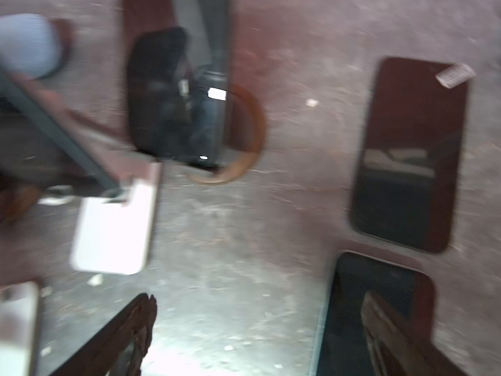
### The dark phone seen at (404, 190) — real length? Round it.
The object referred to as the dark phone seen at (404, 190) is roughly 15cm long.

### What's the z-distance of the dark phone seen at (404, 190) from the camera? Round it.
In camera coordinates, the dark phone seen at (404, 190) has a depth of 18cm.

